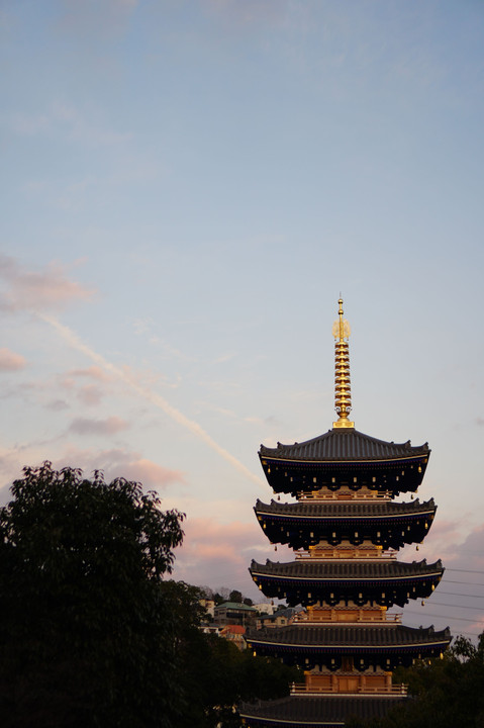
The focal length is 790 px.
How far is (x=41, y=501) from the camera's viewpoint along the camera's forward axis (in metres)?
26.4

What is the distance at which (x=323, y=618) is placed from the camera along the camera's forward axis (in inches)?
1583

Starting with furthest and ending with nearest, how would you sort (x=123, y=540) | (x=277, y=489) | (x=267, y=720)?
(x=277, y=489)
(x=267, y=720)
(x=123, y=540)

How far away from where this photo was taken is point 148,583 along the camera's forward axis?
1021 inches

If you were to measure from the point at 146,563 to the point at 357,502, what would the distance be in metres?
17.7

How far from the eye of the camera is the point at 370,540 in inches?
1638

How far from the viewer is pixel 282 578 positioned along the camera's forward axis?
40.2 metres

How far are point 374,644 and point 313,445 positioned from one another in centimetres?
1115

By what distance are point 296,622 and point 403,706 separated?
25.7 feet

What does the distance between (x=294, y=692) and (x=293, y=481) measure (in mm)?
10620

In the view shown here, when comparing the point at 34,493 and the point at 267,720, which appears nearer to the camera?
the point at 34,493

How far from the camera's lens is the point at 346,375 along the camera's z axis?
47.1 meters

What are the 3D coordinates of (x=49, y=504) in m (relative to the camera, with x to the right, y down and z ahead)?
(-6.38, 4.63, 26.19)

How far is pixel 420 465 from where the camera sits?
4150 cm

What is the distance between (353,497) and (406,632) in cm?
723

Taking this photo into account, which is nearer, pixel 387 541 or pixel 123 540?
pixel 123 540

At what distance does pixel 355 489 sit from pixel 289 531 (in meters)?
4.17

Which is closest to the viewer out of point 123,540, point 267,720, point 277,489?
point 123,540

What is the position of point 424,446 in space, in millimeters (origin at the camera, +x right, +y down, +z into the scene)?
(9428, 4245, 40844)

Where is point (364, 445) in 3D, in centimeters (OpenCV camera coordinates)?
(669, 445, 4338)

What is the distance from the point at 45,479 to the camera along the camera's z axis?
26.7m

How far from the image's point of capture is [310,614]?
40562mm

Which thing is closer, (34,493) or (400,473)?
(34,493)
